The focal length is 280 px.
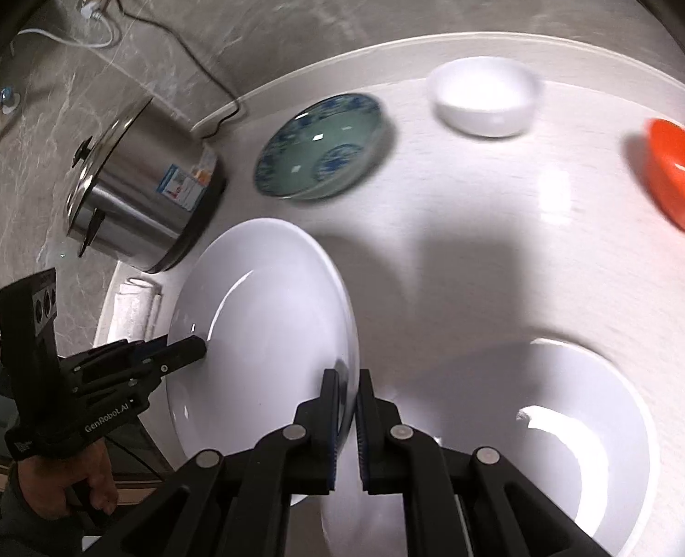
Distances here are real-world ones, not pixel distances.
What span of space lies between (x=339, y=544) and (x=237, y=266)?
8.28 inches

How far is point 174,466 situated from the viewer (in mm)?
250

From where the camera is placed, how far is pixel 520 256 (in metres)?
0.167

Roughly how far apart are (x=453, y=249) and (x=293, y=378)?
14.1 cm

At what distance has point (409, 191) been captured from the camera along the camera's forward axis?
0.763 ft

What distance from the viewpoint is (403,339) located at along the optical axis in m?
0.187

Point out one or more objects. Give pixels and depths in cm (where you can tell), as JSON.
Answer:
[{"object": "steel cooker", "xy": [144, 190], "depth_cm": 28.4}, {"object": "folded white cloth", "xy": [135, 305], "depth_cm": 39.2}, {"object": "orange bowl", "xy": [678, 180]}, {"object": "green-and-blue patterned bowl", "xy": [319, 146], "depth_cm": 29.6}, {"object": "large white plate", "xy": [269, 328], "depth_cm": 15.8}, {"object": "small white bowl", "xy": [483, 95], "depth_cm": 19.7}]

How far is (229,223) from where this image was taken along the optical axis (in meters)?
0.355

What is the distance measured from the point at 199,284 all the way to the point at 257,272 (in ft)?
0.165

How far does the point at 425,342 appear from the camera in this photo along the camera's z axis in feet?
0.588

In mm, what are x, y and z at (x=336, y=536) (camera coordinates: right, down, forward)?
(-4, 179, 135)

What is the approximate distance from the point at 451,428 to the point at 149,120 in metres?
0.468

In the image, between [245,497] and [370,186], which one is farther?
[370,186]

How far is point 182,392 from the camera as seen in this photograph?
0.170 meters

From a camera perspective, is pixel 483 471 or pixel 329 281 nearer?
pixel 483 471

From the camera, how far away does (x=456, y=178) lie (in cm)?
21.4

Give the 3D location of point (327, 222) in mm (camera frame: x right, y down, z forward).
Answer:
(-14, -53, 264)

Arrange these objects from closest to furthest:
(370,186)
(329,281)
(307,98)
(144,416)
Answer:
(329,281), (370,186), (144,416), (307,98)
